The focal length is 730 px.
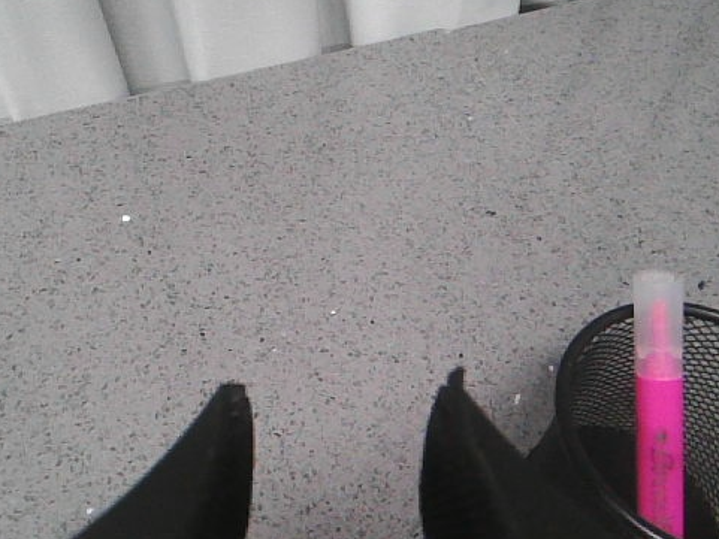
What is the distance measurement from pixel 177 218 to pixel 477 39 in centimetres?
24.7

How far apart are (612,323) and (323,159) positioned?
0.729 feet

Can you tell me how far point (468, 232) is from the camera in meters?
0.403

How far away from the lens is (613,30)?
0.515 m

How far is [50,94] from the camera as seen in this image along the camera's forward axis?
430 millimetres

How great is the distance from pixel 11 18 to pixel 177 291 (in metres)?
0.169

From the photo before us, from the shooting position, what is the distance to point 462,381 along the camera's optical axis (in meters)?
0.341

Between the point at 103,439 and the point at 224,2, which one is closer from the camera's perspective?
the point at 103,439

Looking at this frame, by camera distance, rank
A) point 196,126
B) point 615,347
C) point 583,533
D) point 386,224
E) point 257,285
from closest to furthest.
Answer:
point 583,533 < point 615,347 < point 257,285 < point 386,224 < point 196,126

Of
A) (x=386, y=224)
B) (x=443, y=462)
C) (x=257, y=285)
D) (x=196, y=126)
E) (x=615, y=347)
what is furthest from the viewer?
(x=196, y=126)

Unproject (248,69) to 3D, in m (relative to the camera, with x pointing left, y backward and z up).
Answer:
(0.072, -0.473, 0.131)

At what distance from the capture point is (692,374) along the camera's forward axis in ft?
0.898

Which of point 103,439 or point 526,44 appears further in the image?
point 526,44

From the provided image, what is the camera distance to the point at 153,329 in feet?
1.175

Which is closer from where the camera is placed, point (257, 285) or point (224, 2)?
point (257, 285)

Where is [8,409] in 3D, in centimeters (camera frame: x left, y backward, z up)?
(15.6, -33.1, -6.2)

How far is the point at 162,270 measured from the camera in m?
0.379

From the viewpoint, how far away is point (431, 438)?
0.121 metres

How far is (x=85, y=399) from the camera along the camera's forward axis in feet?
1.100

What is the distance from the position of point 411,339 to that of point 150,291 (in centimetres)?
13.3

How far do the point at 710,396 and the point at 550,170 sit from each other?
191mm

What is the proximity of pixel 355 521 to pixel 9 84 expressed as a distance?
30.7cm

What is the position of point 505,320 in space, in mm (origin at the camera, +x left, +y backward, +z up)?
(-73, -371, -25)
